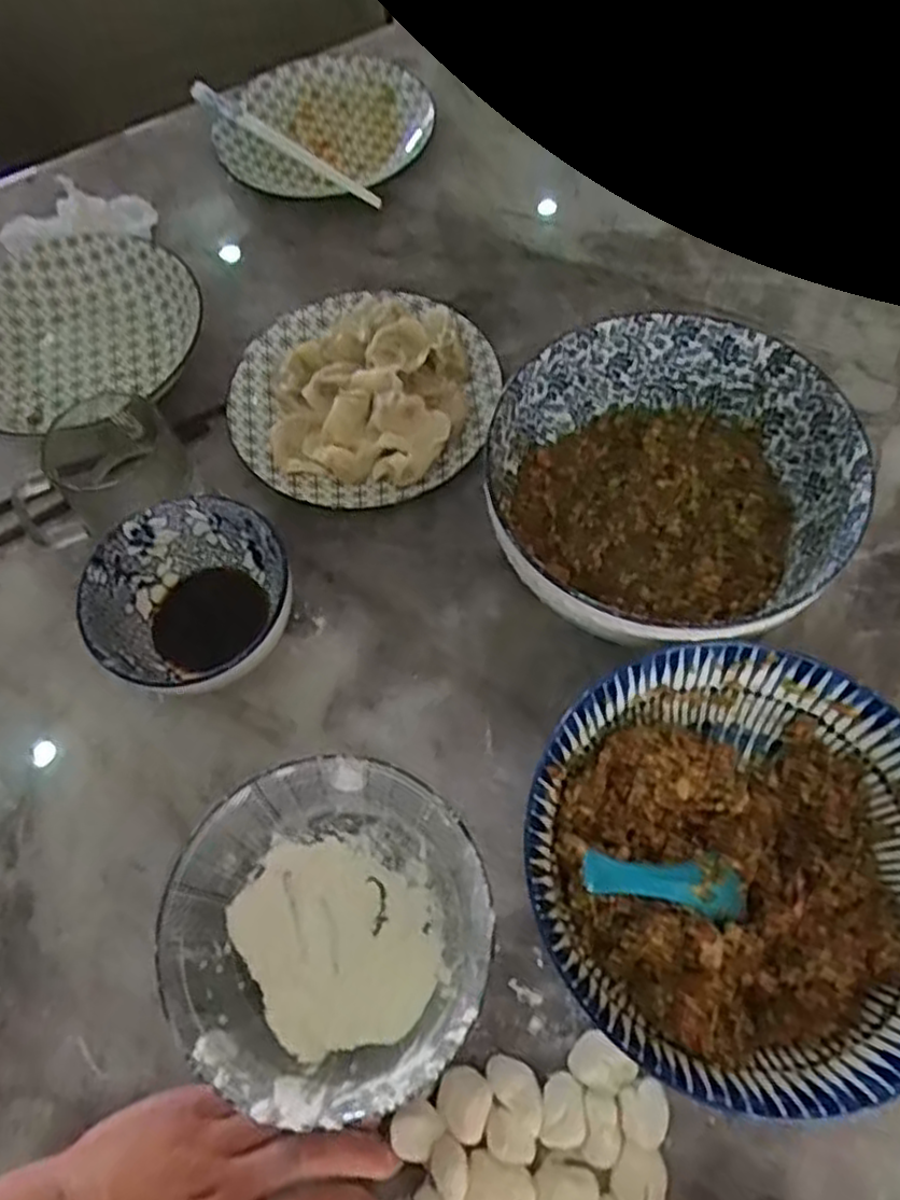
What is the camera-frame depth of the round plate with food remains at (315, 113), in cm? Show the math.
Edge pixels: (214, 149), (434, 103)
True span across the line of sight ≈ 21.1 cm
Span in the image = √((434 − 214)² + (149 − 103)²) = 225 px
Focal length ≈ 780 px
Depth = focal length × true span ÷ span in the image = 780 × 21.1 ÷ 225 = 73.1 cm
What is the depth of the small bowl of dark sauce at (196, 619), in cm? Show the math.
Edge pixels: (75, 600), (293, 599)
True span across the line of sight ≈ 13.8 cm
Span in the image = √((293 − 75)² + (600 − 599)²) = 218 px
Depth = focal length × true span ÷ span in the image = 780 × 13.8 ÷ 218 = 49.4 cm
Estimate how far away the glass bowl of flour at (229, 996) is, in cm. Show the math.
Edge pixels: (324, 755), (324, 1130)
True span across the line of sight ≈ 19.4 cm
Span in the image = 1130 − 755 = 375 px
Depth = focal length × true span ÷ span in the image = 780 × 19.4 ÷ 375 = 40.4 cm
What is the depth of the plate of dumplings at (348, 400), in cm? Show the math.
Edge pixels: (227, 395), (501, 393)
True span across the line of sight ≈ 20.5 cm
Span in the image = √((501 − 227)² + (395 − 393)²) = 274 px
Depth = focal length × true span ÷ span in the image = 780 × 20.5 ÷ 274 = 58.4 cm
